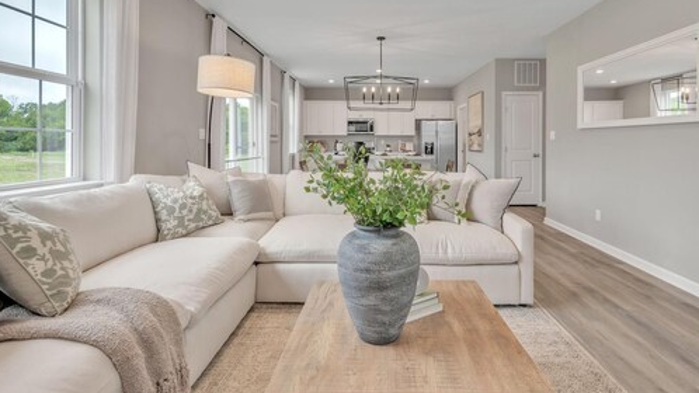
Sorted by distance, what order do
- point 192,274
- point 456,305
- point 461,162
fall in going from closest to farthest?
point 456,305 < point 192,274 < point 461,162

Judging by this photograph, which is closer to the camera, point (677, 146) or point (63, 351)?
point (63, 351)

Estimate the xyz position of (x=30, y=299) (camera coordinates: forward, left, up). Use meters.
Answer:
(1.49, 1.02, -0.33)

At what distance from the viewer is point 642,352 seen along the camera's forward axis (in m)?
2.16

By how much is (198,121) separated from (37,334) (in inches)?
141

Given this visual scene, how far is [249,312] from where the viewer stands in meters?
2.78

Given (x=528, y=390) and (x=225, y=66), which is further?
(x=225, y=66)

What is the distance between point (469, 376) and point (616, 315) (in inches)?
78.0

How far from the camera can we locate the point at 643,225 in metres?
3.62

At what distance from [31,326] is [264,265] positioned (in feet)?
5.01

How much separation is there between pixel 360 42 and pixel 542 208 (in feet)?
13.2

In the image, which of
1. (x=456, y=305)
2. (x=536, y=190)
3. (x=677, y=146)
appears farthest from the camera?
(x=536, y=190)

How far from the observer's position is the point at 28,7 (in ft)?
9.03

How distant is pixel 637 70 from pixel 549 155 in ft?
6.67

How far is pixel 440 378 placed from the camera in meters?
1.20

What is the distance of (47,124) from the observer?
294 centimetres

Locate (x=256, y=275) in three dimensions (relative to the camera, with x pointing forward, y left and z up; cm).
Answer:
(287, 59, -50)

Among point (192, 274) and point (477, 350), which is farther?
point (192, 274)

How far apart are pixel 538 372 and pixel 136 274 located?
1.68m

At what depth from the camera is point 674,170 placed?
10.6 ft

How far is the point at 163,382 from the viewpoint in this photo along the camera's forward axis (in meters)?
1.54

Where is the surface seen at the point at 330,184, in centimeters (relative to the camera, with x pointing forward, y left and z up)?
(149, 6, 4)

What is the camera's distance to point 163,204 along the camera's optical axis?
282 cm
